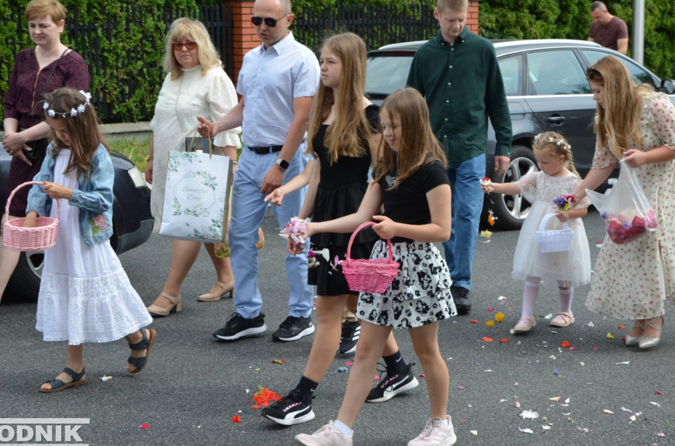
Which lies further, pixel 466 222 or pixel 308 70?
pixel 466 222

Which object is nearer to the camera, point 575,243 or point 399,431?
point 399,431

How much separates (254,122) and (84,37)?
8381mm

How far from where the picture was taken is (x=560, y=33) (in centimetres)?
1945

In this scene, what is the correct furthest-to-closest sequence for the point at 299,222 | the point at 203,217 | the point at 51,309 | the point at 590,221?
the point at 590,221 → the point at 203,217 → the point at 51,309 → the point at 299,222

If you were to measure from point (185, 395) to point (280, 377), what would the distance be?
0.53 meters

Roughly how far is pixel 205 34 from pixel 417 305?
2.99 meters

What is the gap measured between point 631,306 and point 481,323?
0.98m

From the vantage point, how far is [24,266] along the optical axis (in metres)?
6.57

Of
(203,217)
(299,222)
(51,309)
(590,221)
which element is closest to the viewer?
(299,222)

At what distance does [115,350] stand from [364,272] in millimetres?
2296

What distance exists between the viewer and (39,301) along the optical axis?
4987 mm

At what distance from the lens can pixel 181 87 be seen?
6.45 meters

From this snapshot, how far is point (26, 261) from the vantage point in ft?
21.5

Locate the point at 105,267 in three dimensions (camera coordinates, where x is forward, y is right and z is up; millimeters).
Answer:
(5020, -1192, -227)

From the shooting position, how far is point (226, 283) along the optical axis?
270 inches

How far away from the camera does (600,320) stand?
6.34 m

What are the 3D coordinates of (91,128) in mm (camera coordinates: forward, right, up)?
(4971, -1254, 482)

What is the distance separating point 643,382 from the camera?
5153 mm

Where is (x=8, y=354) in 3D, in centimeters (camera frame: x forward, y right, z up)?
(559, -188, -75)

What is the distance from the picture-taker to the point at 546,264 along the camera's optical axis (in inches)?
239

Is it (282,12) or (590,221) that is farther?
(590,221)

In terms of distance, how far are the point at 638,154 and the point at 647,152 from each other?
0.24 ft
